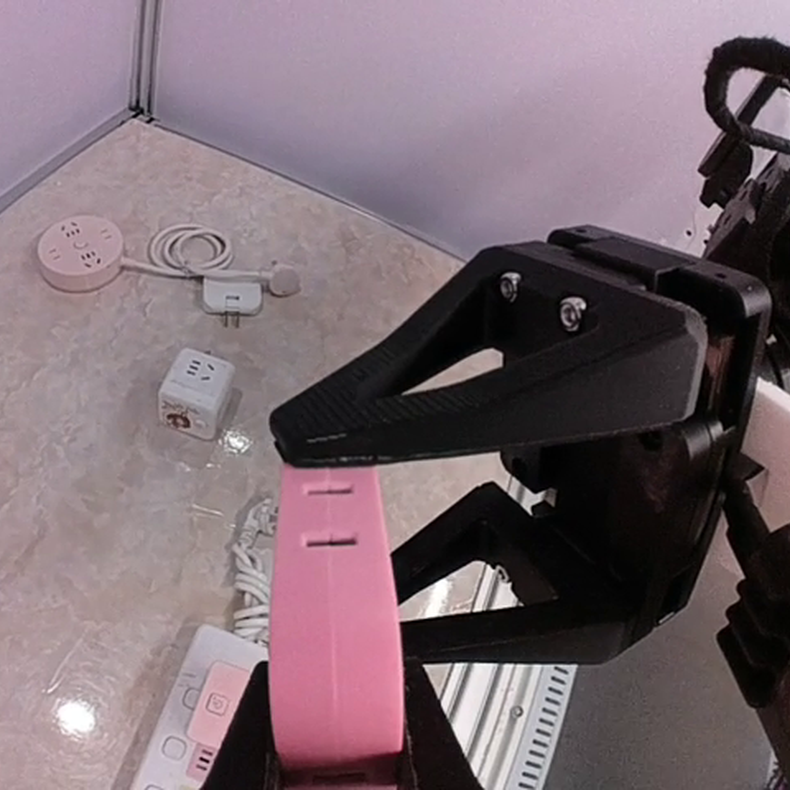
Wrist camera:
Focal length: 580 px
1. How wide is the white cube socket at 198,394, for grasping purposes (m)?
0.060m
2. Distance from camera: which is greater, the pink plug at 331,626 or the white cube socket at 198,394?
the white cube socket
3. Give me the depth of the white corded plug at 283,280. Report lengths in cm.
68.5cm
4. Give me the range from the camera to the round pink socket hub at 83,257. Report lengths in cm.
60.1cm
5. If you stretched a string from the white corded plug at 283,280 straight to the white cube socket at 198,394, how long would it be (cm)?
23.2cm
